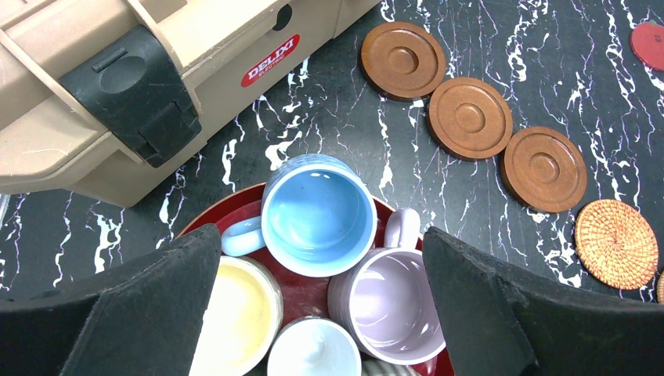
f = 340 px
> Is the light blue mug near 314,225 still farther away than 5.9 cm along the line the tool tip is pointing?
Yes.
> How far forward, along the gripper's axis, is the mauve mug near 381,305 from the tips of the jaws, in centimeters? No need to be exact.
The mauve mug near 381,305: 4 cm.
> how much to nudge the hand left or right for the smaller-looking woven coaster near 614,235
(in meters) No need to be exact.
Looks like 0.35 m right.
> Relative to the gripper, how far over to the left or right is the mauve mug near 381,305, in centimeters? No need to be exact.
Probably 6 cm right.
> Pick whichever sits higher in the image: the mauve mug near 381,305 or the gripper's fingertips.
The gripper's fingertips are higher in the image.
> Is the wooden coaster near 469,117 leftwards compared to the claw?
No.
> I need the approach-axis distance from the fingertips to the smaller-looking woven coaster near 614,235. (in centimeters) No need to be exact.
13 cm more.
